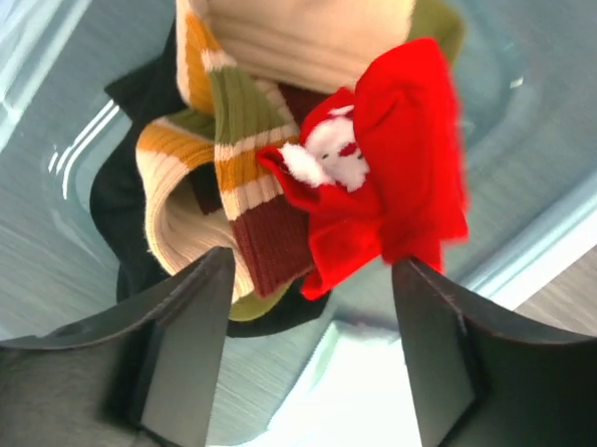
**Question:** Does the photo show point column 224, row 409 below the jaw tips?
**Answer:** yes

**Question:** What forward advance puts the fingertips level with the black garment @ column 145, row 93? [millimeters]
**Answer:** 120 mm

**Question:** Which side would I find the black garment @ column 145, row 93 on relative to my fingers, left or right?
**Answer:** left

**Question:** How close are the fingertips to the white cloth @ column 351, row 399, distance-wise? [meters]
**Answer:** 0.185 m

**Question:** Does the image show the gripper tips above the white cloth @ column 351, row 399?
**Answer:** yes

